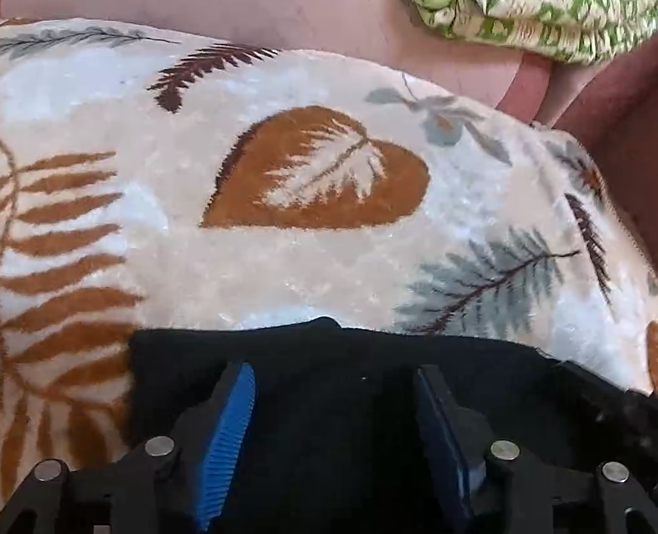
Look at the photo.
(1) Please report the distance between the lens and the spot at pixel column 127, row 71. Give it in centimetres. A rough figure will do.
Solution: around 22 cm
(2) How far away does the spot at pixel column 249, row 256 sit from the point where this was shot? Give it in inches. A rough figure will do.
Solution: around 6 in
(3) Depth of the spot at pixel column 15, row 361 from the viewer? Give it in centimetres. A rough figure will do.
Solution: around 10 cm
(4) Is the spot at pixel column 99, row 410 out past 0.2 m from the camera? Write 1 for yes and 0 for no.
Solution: 0
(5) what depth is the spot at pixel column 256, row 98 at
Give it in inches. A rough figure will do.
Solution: around 10 in
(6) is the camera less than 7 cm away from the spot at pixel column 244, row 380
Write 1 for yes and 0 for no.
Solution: 0
